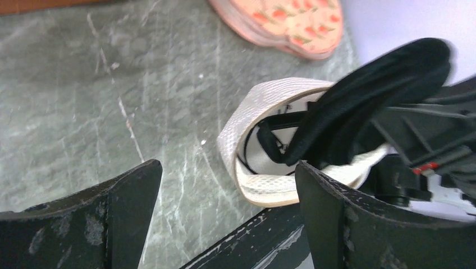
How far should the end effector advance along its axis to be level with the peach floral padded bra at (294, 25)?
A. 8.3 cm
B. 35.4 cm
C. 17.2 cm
B
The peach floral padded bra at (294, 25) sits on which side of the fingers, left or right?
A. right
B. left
A
